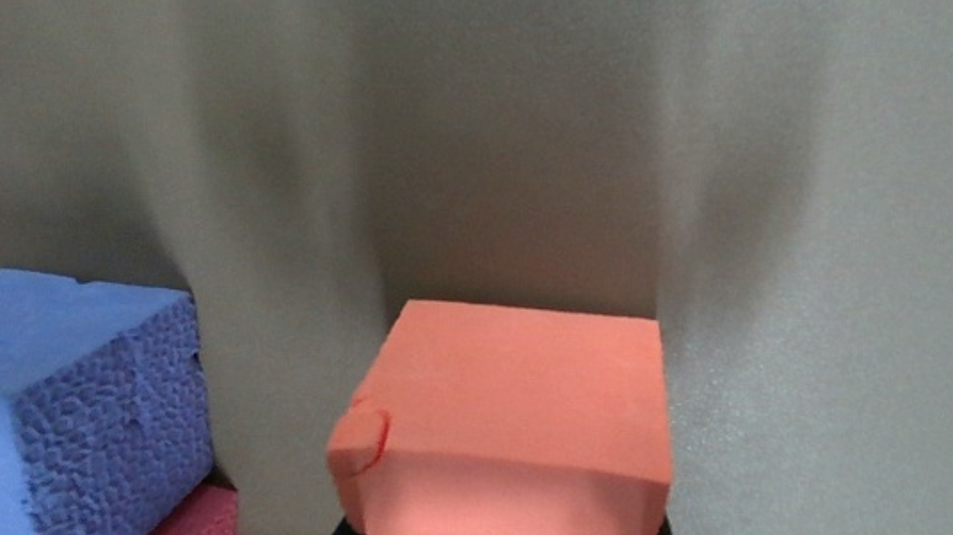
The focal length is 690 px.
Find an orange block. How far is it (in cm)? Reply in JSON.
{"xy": [500, 455], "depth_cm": 11.8}
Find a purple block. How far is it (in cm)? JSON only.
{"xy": [93, 388], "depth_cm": 15.5}
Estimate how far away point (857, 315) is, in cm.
16.7
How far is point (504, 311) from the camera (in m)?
0.17
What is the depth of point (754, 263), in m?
0.17
